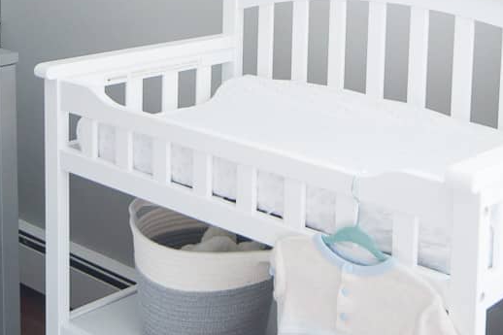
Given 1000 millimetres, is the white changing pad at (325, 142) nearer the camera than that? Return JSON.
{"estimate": false}

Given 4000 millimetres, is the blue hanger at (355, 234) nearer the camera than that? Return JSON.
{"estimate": true}

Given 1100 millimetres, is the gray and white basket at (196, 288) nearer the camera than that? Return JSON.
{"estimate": false}

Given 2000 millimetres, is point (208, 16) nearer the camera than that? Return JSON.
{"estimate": false}

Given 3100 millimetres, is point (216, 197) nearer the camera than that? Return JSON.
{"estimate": true}

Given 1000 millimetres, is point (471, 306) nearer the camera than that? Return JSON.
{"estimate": false}

